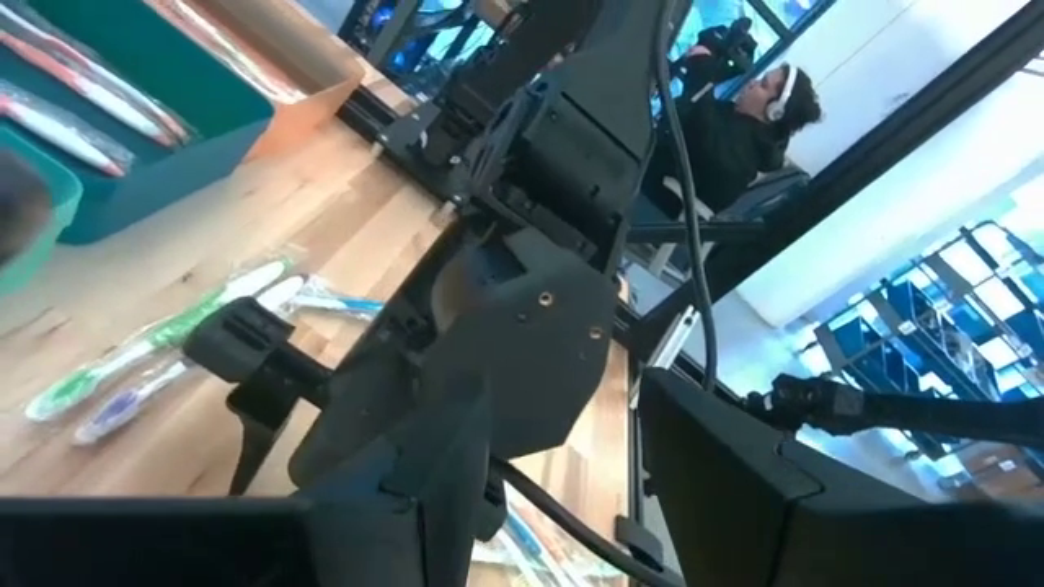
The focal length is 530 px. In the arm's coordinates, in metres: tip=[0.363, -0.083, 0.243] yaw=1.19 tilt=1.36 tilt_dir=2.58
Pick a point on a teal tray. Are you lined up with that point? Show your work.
Teal tray: pixel (62, 185)
Spot straight below the gripper: below the image
Gap right in the image ≈ -0.179 m
Gap up in the image ≈ 0.180 m
Image right, in the arm's axes = (cos(yaw), sin(yaw)) = (cos(1.19), sin(1.19)) = (0.372, 0.928)
Image up, in the arm's axes = (-sin(yaw), cos(yaw)) = (-0.928, 0.372)
Move = gap right × image right + gap up × image up = -0.179 × (0.372, 0.928) + 0.180 × (-0.928, 0.372) = (-0.234, -0.099) m
Target = tip + move = (0.363, -0.083) + (-0.234, -0.099) = (0.129, -0.182) m
Length of the move = √((-0.234)² + (-0.099)²) = 0.254 m
Lined up (within 0.02 m)? 0.254 ≥ 0.02, so no
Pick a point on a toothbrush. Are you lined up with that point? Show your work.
Toothbrush: pixel (165, 336)
Spot straight below the gripper: below the image
Gap right in the image ≈ -0.102 m
Gap up in the image ≈ 0.167 m
Image right, in the arm's axes = (cos(yaw), sin(yaw)) = (cos(1.19), sin(1.19)) = (0.372, 0.928)
Image up, in the arm's axes = (-sin(yaw), cos(yaw)) = (-0.928, 0.372)
Move = gap right × image right + gap up × image up = -0.102 × (0.372, 0.928) + 0.167 × (-0.928, 0.372) = (-0.193, -0.033) m
Target = tip + move = (0.363, -0.083) + (-0.193, -0.033) = (0.170, -0.116) m
Length of the move = √((-0.193)² + (-0.033)²) = 0.196 m
Lined up (within 0.02 m)? 0.196 ≥ 0.02, so no
